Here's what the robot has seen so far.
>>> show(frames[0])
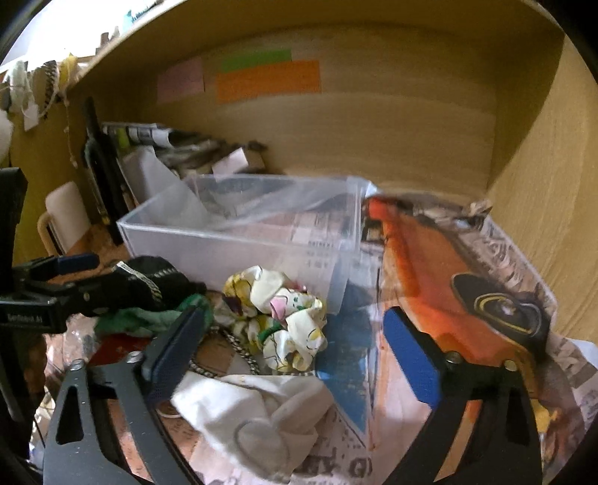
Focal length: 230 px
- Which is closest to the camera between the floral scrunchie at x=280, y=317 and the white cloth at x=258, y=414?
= white cloth
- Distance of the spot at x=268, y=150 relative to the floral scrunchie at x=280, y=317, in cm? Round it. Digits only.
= 35
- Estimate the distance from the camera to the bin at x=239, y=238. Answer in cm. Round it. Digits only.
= 18
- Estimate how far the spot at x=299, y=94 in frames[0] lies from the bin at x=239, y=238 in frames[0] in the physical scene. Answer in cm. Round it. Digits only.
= 30
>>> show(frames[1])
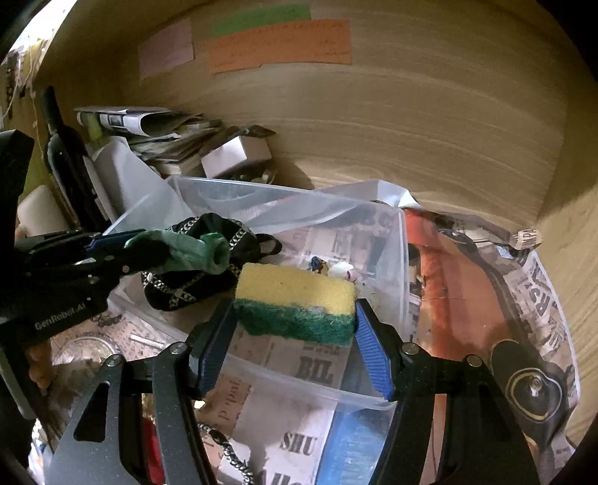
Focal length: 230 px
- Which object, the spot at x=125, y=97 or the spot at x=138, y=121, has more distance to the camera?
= spot at x=125, y=97
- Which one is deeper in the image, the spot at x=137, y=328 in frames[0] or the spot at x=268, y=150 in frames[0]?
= spot at x=268, y=150 in frames[0]
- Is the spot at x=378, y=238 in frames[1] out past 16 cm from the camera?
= yes
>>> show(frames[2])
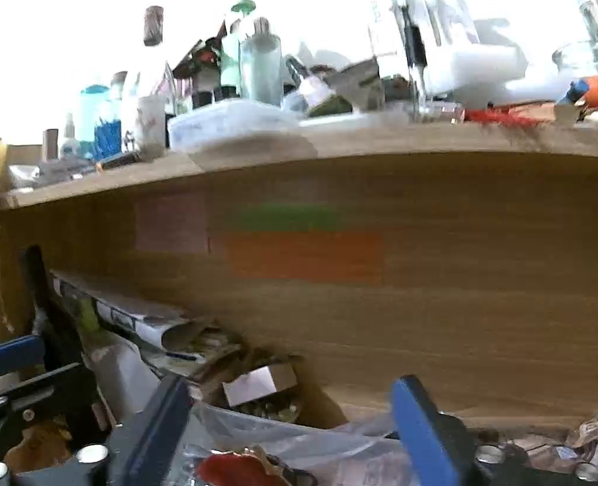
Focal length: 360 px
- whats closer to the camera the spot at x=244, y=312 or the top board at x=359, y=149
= top board at x=359, y=149
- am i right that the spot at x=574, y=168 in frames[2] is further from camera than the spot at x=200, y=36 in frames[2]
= no
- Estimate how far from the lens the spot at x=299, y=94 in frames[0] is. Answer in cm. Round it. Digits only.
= 33
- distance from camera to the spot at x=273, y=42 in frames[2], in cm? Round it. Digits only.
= 31
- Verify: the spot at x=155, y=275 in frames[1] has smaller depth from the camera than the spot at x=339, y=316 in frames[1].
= no
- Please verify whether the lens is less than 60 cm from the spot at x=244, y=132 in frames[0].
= yes
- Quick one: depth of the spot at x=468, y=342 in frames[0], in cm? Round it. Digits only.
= 15
